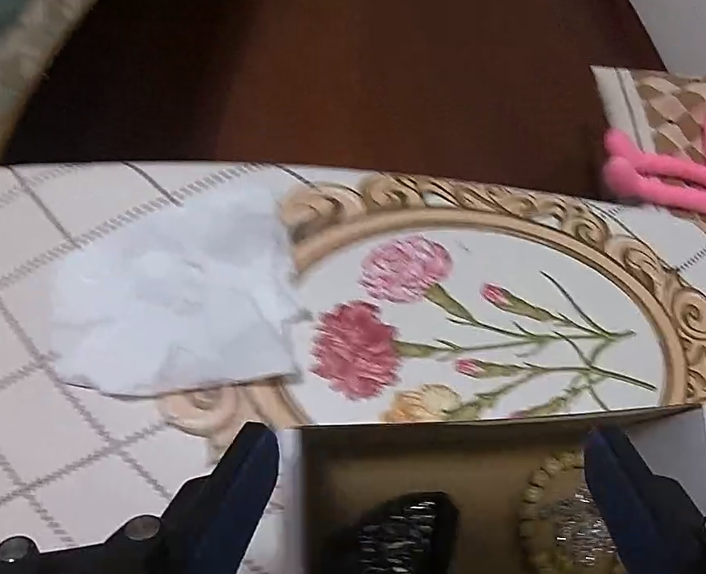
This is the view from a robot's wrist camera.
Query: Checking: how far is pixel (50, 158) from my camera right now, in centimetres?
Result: It's about 77.8 centimetres away.
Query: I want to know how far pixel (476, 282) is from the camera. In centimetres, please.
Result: The camera is 26.2 centimetres from pixel (476, 282).
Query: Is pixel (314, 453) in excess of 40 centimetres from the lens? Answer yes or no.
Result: No
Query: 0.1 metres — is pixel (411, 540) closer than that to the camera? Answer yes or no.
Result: No
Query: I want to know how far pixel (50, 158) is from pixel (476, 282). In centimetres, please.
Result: I get 85.9 centimetres.
